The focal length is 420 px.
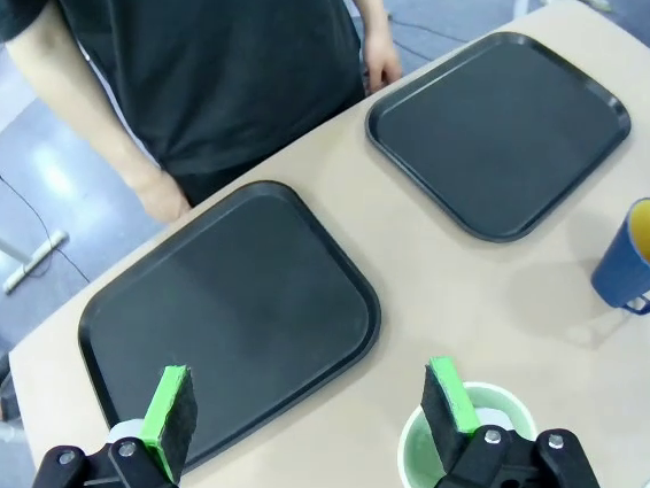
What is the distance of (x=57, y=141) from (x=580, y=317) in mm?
2559

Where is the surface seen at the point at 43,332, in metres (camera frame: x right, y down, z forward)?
(-0.413, 0.127, 0.503)

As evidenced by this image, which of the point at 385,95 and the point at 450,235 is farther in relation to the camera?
the point at 385,95

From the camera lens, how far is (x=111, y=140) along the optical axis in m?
0.530

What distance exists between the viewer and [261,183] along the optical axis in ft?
1.696

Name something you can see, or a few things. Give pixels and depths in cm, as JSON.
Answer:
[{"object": "polished grey floor", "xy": [12, 181], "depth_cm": 199.7}]

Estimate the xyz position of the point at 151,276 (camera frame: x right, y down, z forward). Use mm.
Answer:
(-224, 41, 503)

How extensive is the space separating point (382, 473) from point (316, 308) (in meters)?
0.187

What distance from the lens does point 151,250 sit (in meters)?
0.507

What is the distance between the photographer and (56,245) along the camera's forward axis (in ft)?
5.508

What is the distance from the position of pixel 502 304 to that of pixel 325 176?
0.263 meters

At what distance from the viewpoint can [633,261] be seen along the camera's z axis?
300mm

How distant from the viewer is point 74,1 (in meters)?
0.346

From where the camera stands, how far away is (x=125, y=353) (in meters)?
0.462

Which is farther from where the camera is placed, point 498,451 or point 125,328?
point 125,328

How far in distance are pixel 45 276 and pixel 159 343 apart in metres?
1.600

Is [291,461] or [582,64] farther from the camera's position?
[582,64]

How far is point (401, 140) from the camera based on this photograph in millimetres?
521
